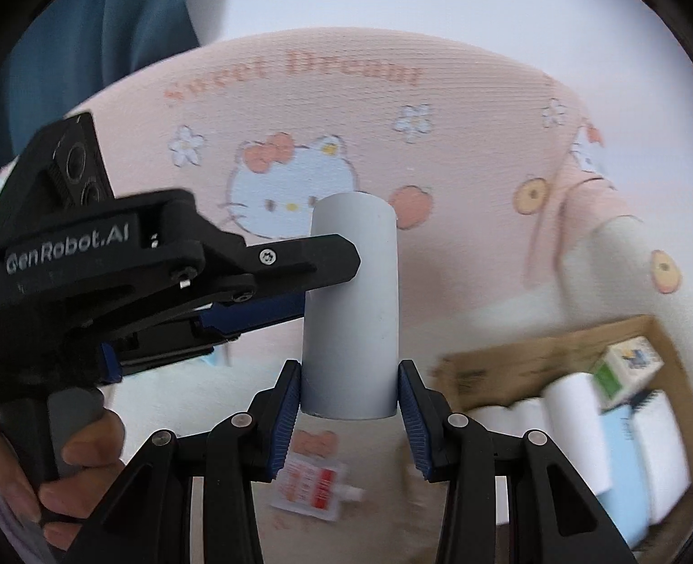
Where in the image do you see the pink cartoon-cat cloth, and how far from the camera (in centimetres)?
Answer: (390, 146), 34.4 cm
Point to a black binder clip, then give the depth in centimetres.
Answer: I can't see the black binder clip here.
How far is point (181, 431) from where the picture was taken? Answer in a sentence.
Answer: The depth at point (181, 431) is 30.0 cm.
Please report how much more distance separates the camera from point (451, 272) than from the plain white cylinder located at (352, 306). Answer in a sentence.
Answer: Depth-wise, point (451, 272) exceeds the plain white cylinder located at (352, 306) by 29.4 cm.
